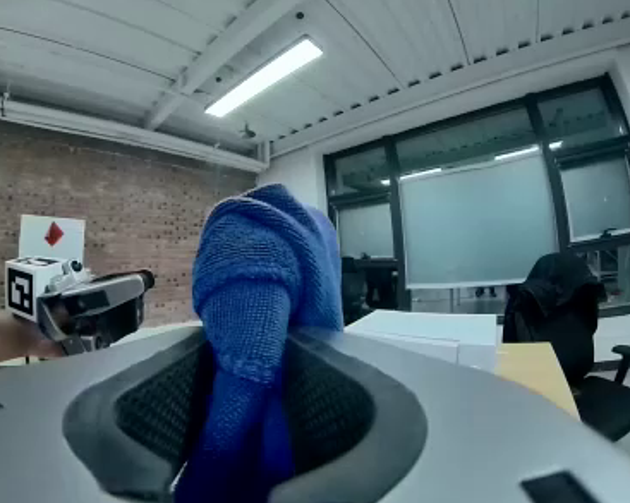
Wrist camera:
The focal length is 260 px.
Who is nearer to the camera, point (x=98, y=90) or the microwave at (x=435, y=335)? Tell me briefly.
the microwave at (x=435, y=335)
Checking: how far is point (x=436, y=256) from my camera right now? Tell me briefly.
Looks like 306 cm.
How far into the scene is point (x=352, y=126), counting from the camera? Tell me briefly.
Roughly 305 cm from the viewpoint.
I'm wondering how far the microwave at (x=435, y=335) is from point (x=189, y=138). Tell me briefly.
It's about 373 cm.
Point (x=275, y=122) from point (x=436, y=256), distance? Tell me briefly.
Somewhere around 262 cm.
